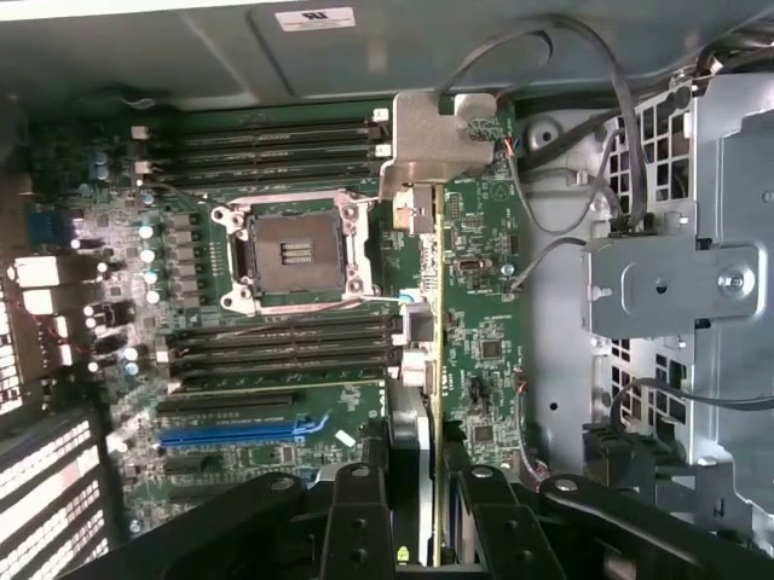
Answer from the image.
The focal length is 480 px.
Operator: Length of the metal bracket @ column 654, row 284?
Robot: 8.7 centimetres
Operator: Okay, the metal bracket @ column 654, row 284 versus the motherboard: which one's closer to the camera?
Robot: The metal bracket
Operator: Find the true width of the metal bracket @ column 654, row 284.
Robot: 4.8 centimetres
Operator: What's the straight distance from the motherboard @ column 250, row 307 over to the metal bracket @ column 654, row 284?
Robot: 23.1 centimetres
